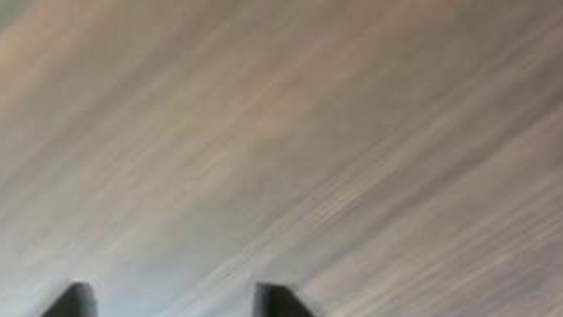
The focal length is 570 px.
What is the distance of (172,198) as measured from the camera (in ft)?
0.859

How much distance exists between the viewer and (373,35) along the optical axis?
0.795 feet

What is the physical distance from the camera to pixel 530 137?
0.216 metres

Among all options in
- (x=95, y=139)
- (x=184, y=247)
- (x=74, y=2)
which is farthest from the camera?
(x=74, y=2)

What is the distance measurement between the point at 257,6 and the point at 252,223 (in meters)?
0.101

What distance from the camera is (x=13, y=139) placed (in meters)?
0.306

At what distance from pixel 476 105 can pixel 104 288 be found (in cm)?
18.1

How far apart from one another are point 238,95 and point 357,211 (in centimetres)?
7.4

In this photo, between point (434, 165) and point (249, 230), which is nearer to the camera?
point (434, 165)

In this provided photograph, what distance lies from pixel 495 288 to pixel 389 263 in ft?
0.115

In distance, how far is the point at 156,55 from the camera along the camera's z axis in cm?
28.1

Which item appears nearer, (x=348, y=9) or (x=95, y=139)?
(x=348, y=9)

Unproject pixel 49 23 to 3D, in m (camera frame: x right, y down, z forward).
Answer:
(-0.137, -0.079, 0.313)

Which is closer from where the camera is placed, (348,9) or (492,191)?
(492,191)

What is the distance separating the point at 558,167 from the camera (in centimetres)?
21.1

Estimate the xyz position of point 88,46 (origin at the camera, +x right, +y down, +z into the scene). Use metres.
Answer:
(-0.107, -0.062, 0.299)

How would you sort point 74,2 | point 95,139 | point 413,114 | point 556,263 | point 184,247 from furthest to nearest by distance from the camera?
1. point 74,2
2. point 95,139
3. point 184,247
4. point 413,114
5. point 556,263

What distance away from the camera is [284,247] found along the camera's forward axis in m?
0.239

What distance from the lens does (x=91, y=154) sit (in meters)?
0.283

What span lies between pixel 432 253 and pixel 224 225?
3.31 inches

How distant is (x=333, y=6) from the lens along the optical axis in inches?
9.90

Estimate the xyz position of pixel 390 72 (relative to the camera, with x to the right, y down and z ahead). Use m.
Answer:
(0.043, -0.035, 0.237)

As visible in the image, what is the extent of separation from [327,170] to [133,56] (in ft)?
0.395
